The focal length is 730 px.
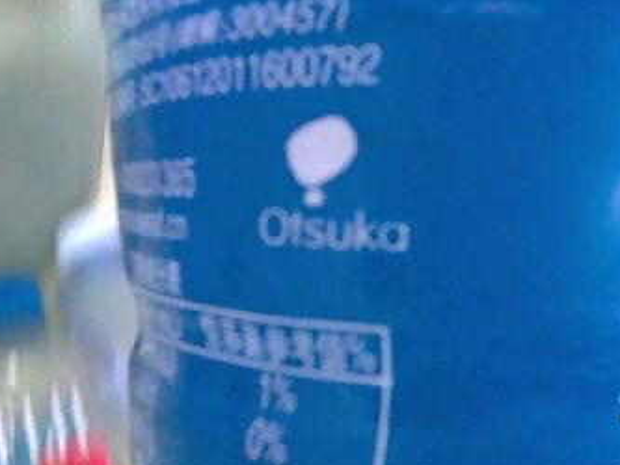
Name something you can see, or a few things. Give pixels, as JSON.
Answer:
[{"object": "blue-labelled bottle", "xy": [511, 227]}]

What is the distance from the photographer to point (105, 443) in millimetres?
305

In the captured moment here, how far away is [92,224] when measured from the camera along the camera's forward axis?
0.425 meters

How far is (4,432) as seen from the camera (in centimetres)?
31.2

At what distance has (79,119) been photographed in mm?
336

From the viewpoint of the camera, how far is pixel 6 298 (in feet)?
1.168

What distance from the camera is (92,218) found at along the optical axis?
42.7 cm

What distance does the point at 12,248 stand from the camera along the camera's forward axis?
364mm
